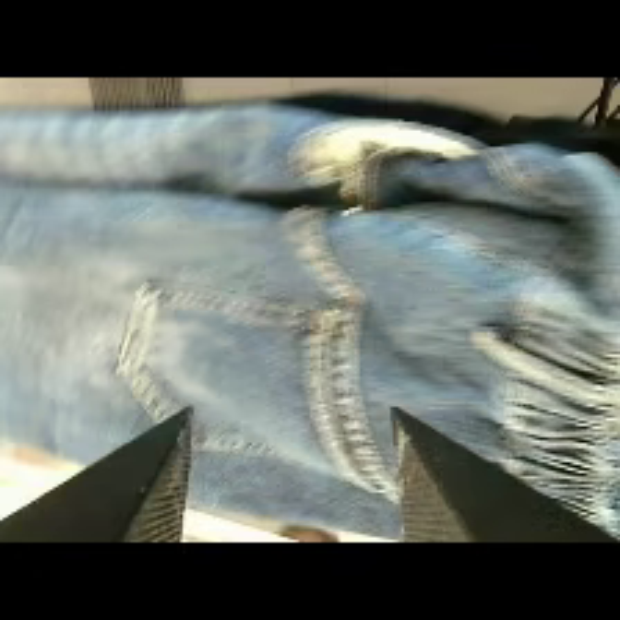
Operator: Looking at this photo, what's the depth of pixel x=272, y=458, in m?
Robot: It's 0.397 metres away.
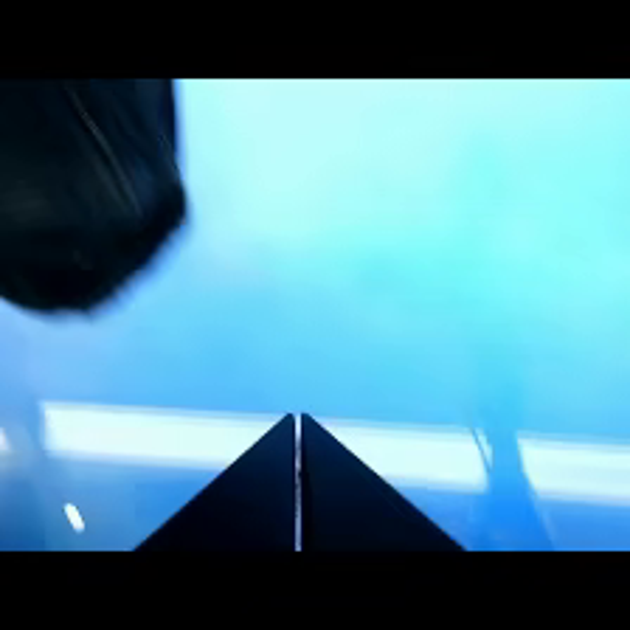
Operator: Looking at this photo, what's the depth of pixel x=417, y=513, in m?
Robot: It's 0.111 metres away.
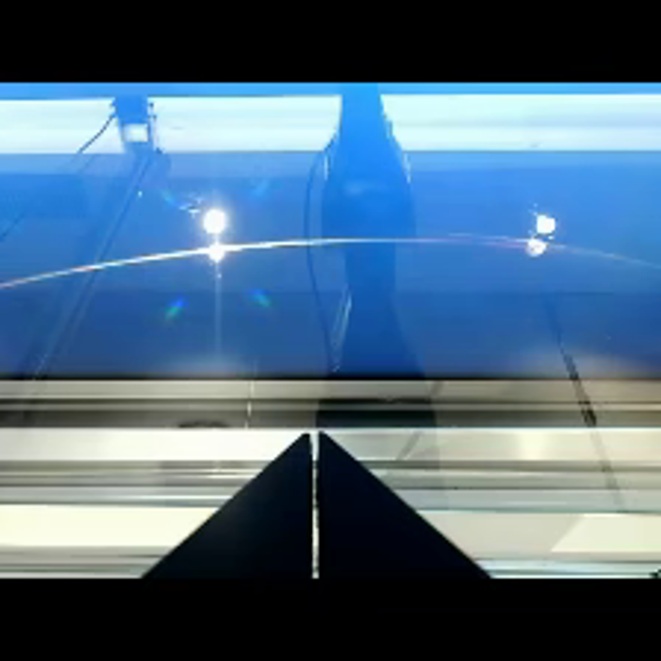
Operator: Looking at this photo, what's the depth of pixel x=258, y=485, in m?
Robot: It's 0.133 metres away.
